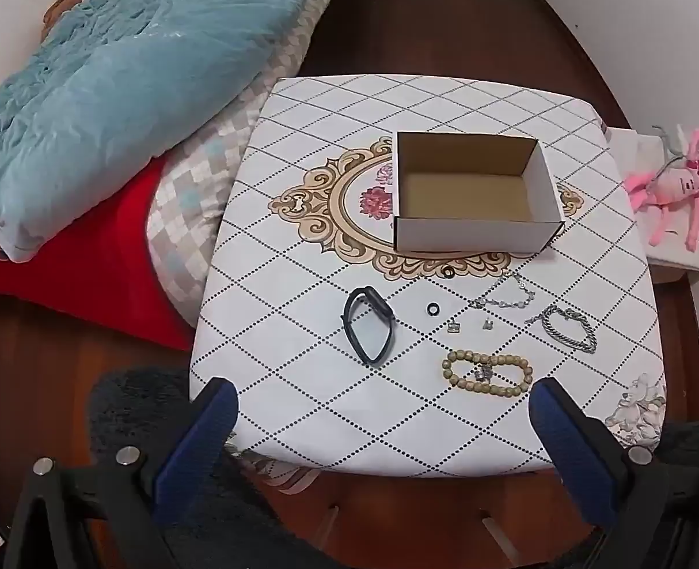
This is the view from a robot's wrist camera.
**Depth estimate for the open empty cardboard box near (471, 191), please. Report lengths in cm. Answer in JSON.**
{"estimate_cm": 40.9}

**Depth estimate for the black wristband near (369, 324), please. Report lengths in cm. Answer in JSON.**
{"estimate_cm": 36.6}

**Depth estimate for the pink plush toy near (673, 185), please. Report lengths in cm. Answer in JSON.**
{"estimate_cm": 58.3}

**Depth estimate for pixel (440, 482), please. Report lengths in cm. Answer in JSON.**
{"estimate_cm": 67.1}

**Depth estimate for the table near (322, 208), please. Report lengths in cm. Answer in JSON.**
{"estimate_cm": 42.4}

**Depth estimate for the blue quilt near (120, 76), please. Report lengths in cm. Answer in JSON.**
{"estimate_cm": 34.6}

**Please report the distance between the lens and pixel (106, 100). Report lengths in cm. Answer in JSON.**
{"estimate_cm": 33.4}

